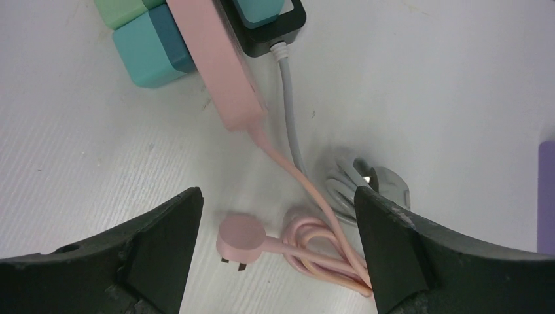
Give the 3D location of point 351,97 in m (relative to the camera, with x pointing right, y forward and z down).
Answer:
(0.062, 0.253, -0.054)

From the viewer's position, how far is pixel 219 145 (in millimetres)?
228

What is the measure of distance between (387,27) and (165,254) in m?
0.263

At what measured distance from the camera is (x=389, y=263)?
4.05 inches

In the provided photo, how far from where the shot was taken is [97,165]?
8.20 inches

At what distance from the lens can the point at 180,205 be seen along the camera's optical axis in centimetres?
11.8

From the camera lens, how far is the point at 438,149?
0.275m

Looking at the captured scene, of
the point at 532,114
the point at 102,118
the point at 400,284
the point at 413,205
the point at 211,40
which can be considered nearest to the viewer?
the point at 400,284

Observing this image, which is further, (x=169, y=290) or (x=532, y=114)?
(x=532, y=114)

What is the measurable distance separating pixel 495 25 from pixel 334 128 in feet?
0.687

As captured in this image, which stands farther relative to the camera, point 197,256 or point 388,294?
point 197,256

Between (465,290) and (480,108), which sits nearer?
(465,290)

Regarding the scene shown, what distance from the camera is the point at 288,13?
0.205m

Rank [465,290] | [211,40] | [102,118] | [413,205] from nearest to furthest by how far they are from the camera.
[465,290] → [211,40] → [102,118] → [413,205]

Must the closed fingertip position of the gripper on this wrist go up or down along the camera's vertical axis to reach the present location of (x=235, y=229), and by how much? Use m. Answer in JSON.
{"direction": "down", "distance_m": 0.035}

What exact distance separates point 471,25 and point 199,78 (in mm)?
272

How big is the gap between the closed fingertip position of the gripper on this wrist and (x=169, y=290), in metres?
0.067

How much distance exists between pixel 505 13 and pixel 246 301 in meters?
0.381

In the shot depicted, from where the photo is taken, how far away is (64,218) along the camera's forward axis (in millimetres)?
204

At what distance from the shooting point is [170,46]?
7.38 inches

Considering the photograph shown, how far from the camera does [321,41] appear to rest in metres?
0.246

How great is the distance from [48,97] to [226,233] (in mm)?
161

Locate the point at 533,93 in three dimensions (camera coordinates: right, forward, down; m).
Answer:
(0.270, 0.301, -0.069)

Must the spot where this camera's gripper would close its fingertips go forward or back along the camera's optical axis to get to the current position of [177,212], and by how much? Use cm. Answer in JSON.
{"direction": "back", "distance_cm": 3.6}

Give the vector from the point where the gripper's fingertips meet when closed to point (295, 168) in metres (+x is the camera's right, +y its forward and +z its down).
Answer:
(0.012, 0.070, -0.011)

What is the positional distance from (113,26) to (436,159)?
292mm

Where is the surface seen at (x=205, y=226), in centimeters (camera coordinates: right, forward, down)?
(-6.1, 22.7, 5.5)
